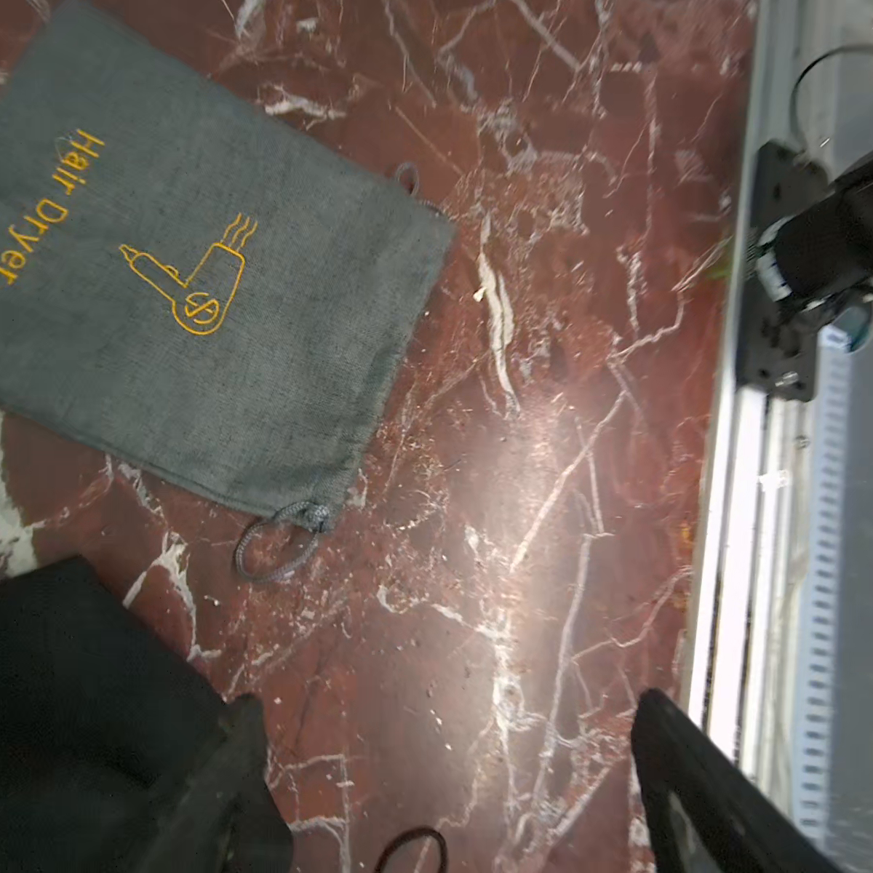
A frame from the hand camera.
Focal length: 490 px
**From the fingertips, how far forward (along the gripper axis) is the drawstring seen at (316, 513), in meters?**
Approx. 0.153 m.

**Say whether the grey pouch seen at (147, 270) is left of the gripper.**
Yep

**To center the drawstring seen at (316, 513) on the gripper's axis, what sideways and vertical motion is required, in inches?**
It's 2.8 in left and 2.6 in down.

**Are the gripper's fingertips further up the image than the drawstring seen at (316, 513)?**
Nope.

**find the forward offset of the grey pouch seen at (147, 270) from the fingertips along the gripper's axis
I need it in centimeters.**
21.9 cm or so.

